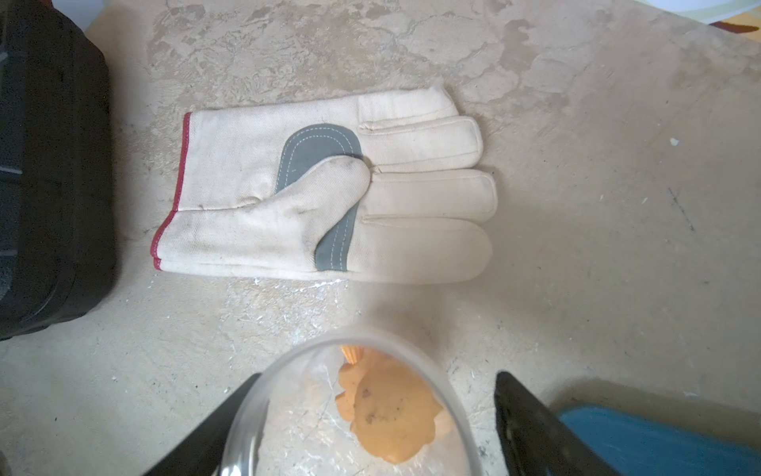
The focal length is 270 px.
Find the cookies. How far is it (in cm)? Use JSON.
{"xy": [391, 415], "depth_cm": 12.0}
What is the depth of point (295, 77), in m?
0.234
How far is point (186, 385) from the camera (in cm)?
19.1
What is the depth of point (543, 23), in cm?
21.8
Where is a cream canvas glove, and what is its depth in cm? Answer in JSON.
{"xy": [329, 193], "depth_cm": 18.8}
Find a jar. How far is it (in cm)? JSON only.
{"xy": [288, 411], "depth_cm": 17.9}
